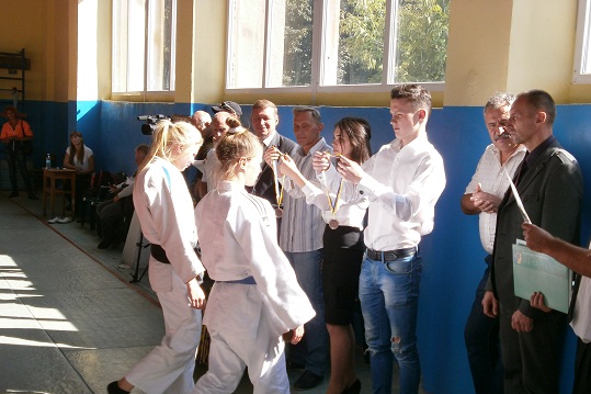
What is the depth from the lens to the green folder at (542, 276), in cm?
333.0
